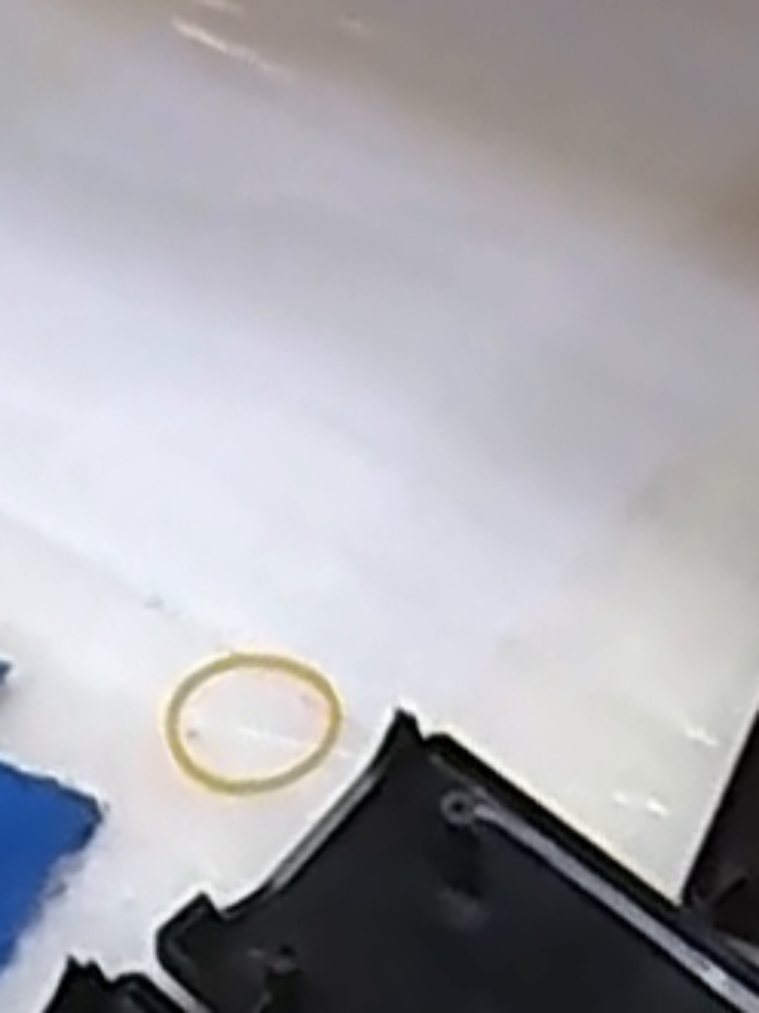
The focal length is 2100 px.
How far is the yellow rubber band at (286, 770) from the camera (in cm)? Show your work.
Edges: (160, 721), (344, 721)
True size ≈ 3.2 cm
Apparent size = 344 - 160 = 184 px
Distance from the camera = focal length · true size / apparent size = 2100 · 3.2 / 184 = 36.5 cm
